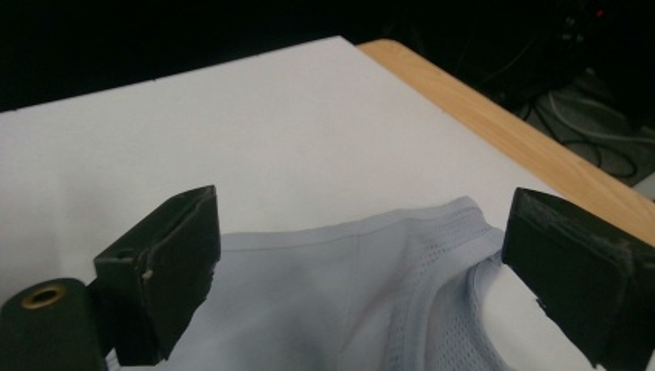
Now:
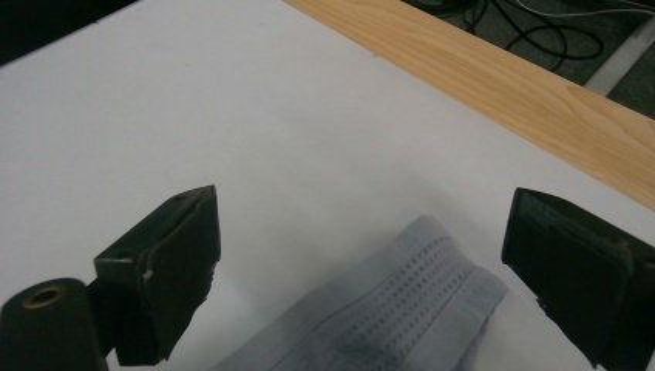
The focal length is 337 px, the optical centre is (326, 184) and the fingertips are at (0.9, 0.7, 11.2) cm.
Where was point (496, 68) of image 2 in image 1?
[527, 139]
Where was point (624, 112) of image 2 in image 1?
[618, 185]
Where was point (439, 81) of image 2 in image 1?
[484, 139]
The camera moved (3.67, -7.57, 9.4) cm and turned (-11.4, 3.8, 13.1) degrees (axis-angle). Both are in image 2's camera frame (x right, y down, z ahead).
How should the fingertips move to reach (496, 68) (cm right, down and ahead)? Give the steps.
Match in image 1: (527, 139)
Lens distortion: small
Without the rotation = (527, 139) rotated by (11.4, -3.8, -13.1) degrees = (486, 27)
Parallax in y = 27 - 68 = -41 px
Pixels from centre = 27 - 184 = -157 px
Depth = (focal length * move down - pixels from centre * move ahead) / parallax = (337 * (-7.57) - (-157) * 9.4) / (-41) = (-2551.09 - (-1475.8)) / (-41) = -1075.29 / (-41) = 26.2 cm
Right of the camera: about 13.4 cm
Down from the camera: about -9.1 cm
Offset = (right, down, depth) - fingertips = (13.4, -9.1, 26.2) - (0.9, 0.7, 11.2) = (12.5, -9.8, 15.0) cm
Would closing now pinch that exact spot? no
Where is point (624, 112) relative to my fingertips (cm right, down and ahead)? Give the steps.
Match in image 1: (618, 185)
Lens distortion: small
Without the rotation = (618, 185) rotated by (11.4, -3.8, -13.1) degrees = (576, 56)
Parallax in y = 56 - 112 = -56 px
Pixels from centre = 56 - 184 = -128 px
Depth = (focal length * move down - pixels from centre * move ahead) / parallax = (337 * (-7.57) - (-128) * 9.4) / (-56) = (-2551.09 - (-1203.2)) / (-56) = -1347.89 / (-56) = 24.1 cm
Right of the camera: about 21.5 cm
Down from the camera: about -5.3 cm
Offset = (right, down, depth) - fingertips = (21.5, -5.3, 24.1) - (0.9, 0.7, 11.2) = (20.6, -6.0, 12.9) cm
Would closing now pinch that exact spot? no
